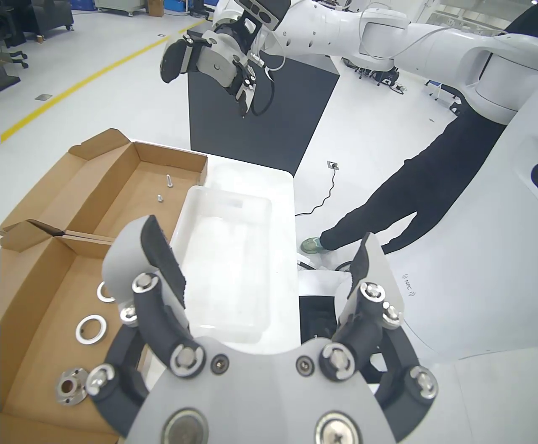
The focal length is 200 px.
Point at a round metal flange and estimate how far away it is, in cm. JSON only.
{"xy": [69, 390], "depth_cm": 28.7}
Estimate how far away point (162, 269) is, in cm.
8.9
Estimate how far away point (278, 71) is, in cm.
95.2
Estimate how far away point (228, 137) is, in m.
1.266
